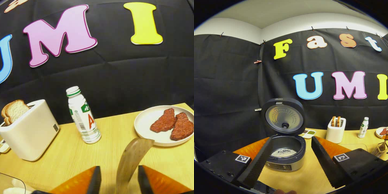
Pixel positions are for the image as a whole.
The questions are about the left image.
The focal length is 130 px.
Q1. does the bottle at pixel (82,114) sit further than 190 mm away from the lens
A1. yes

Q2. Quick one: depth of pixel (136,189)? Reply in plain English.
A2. It's roughly 170 mm from the lens.

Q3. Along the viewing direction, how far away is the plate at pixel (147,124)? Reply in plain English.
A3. The plate at pixel (147,124) sits about 371 mm away.

